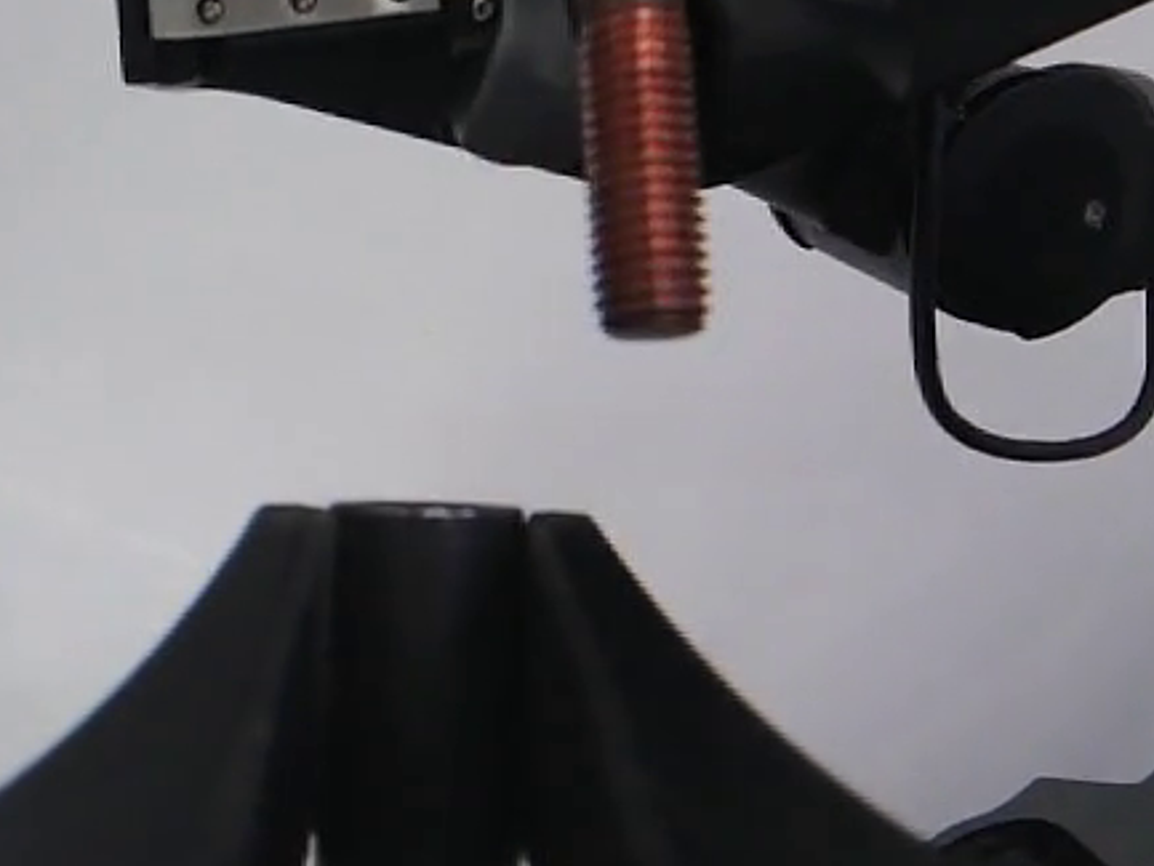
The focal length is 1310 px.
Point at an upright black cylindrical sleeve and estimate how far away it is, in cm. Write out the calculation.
Pixel: (419, 742)
Edges: (327, 715), (521, 722)
Apparent size = √((521 − 327)² + (722 − 715)²) = 194 px
Actual size ≈ 1.6 cm
Distance from the camera = focal length × actual size ÷ apparent size = 1310 × 1.6 ÷ 194 = 10.8 cm
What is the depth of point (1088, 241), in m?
0.248
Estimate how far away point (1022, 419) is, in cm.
63.8
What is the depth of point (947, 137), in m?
0.248
